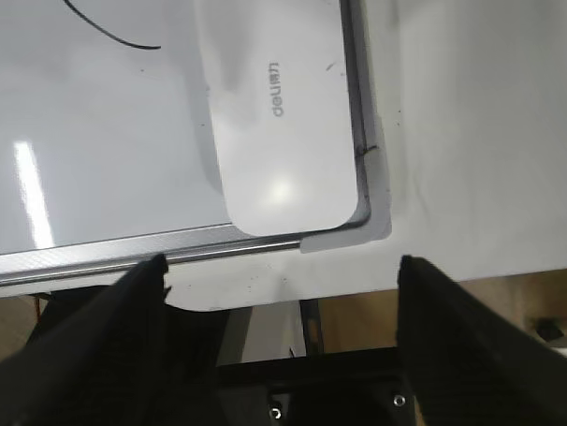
Prompt: Is distance camera to the spot at pixel x=249, y=232 smaller than 10 cm?
Response: no

Prompt: How far is the spot at pixel x=114, y=71 from me, looking through this camera? A rough figure will do.
Response: The range from the camera to the spot at pixel x=114, y=71 is 23 cm.

Prompt: From where this photo was taken, how far away is the spot at pixel x=318, y=365? A rough figure will do.
Response: The spot at pixel x=318, y=365 is at a depth of 29 cm.

